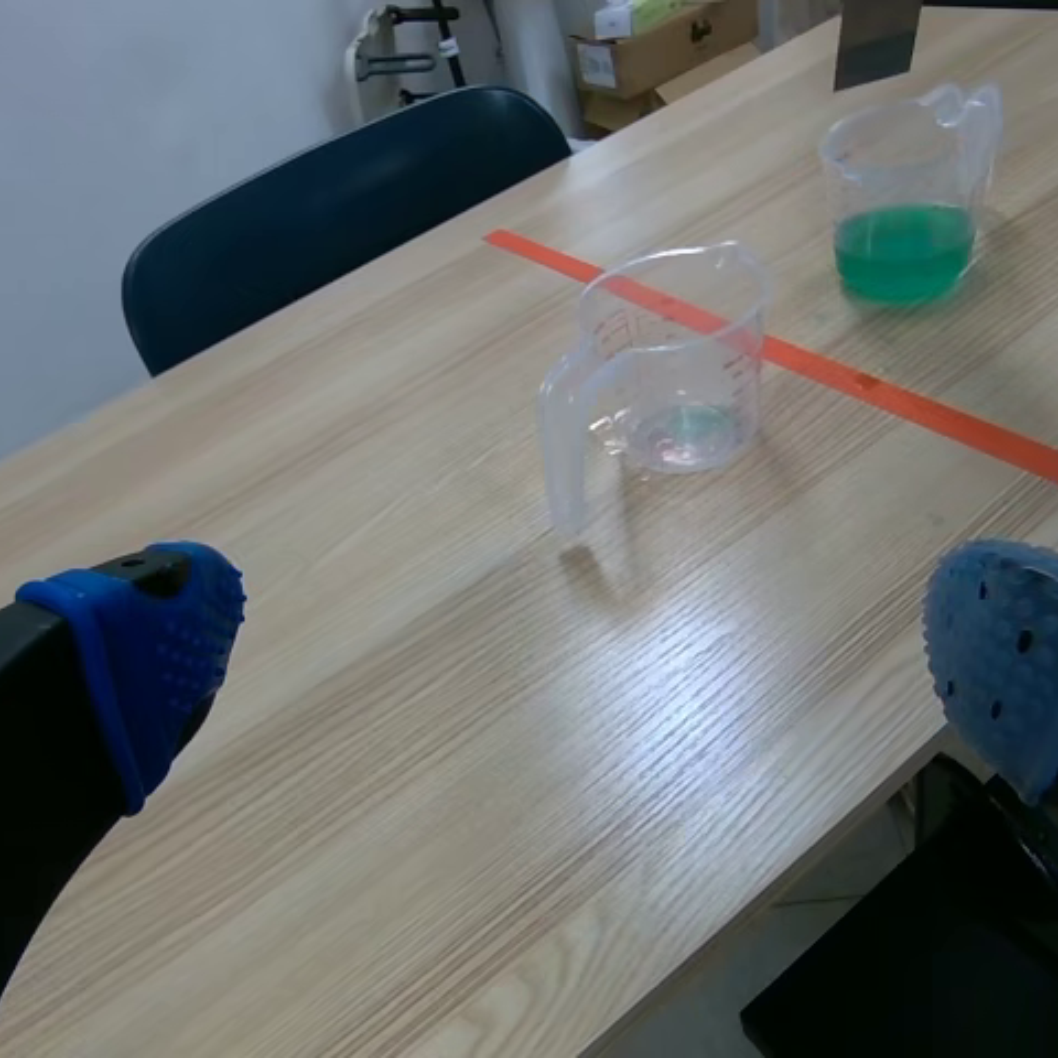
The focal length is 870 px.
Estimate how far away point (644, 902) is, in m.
0.30
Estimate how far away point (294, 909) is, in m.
0.33
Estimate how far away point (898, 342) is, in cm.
47.9
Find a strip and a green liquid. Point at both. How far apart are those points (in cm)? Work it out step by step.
Strip: at (1026, 452), depth ≈ 39.6 cm
Green liquid: at (902, 254), depth ≈ 48.3 cm
Gap across the image ≈ 12.2 cm
Depth gap = 48.3 - 39.6 = 8.7 cm
Total distance = √(gap across the image² + depth gap²) = √(12.2² + 8.7²) = 15.0 cm
